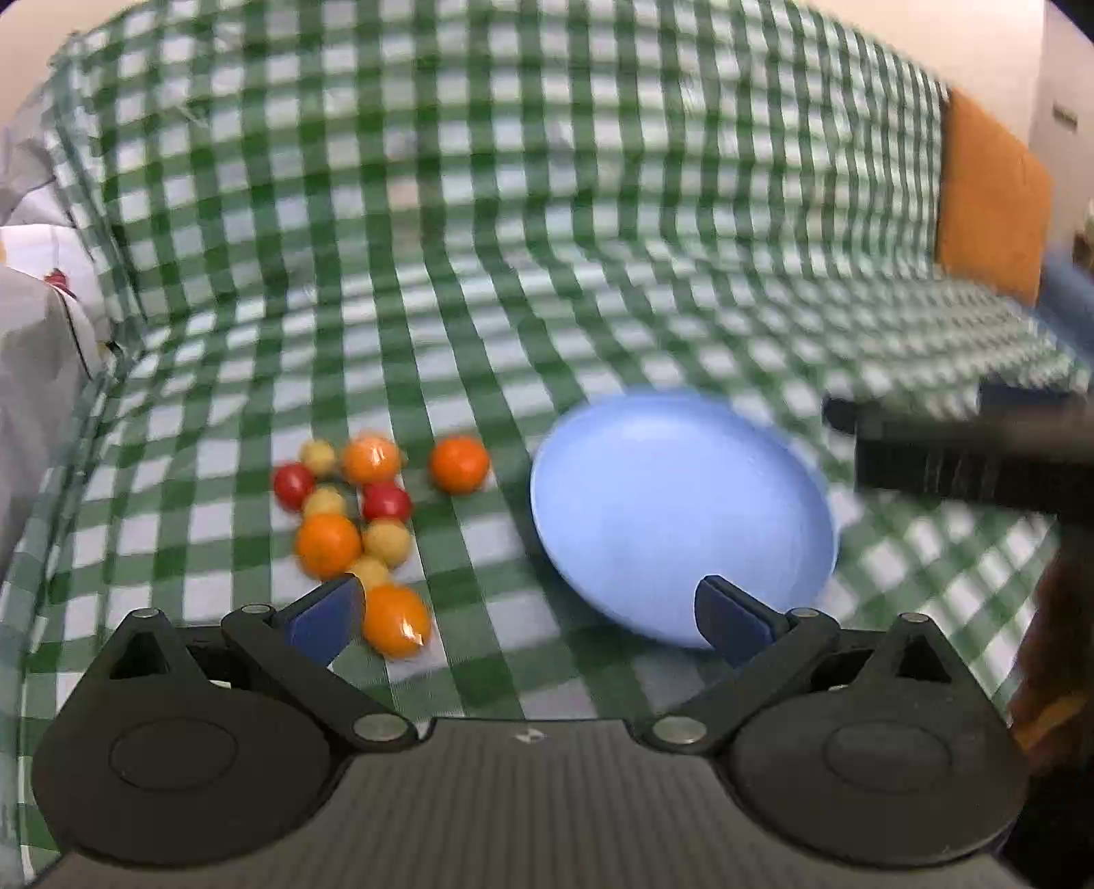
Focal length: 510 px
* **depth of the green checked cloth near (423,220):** 20.2in
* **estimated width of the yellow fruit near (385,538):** 1.1in
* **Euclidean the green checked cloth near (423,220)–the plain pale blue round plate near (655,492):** 15.5in
